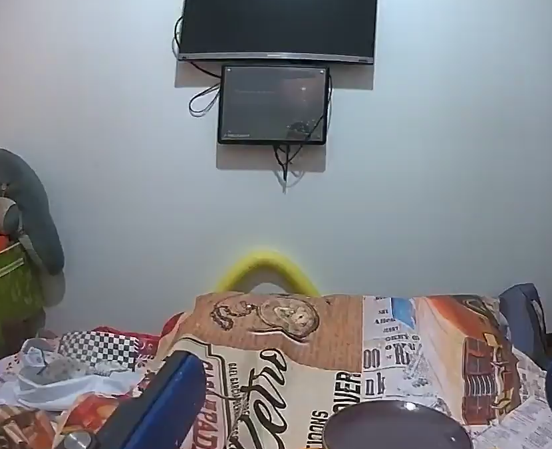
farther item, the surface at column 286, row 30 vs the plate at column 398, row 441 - the surface at column 286, row 30
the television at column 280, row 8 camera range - 1.37 m
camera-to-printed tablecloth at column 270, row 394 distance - 0.57 m
